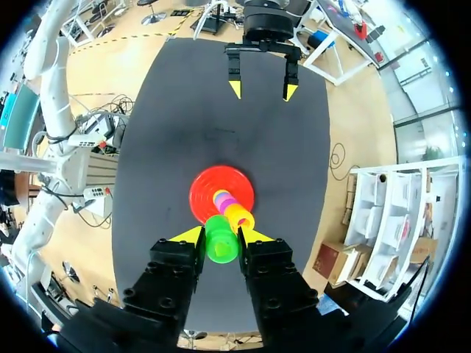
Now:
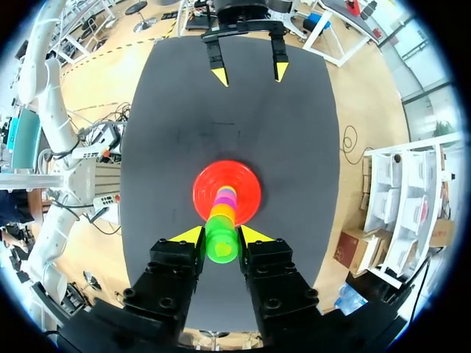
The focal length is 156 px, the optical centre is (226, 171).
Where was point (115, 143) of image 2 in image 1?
[109, 135]
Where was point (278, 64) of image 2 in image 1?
[289, 85]
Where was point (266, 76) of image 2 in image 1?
[273, 92]
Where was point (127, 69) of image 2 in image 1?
[130, 61]
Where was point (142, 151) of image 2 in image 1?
[142, 147]
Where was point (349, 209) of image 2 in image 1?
[331, 223]
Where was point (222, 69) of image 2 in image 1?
[238, 82]
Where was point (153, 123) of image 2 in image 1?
[156, 121]
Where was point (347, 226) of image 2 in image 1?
[328, 239]
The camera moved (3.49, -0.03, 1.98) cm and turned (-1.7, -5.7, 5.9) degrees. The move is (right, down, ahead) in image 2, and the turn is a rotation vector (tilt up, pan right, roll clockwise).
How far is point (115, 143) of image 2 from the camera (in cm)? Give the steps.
In image 1: (109, 135)
Lens distortion: too large to triangulate
Depth by eye ≈ 83.7 cm
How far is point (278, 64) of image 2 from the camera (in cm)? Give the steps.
In image 1: (289, 85)
Lens distortion: too large to triangulate
Depth by eye ≈ 19.4 cm
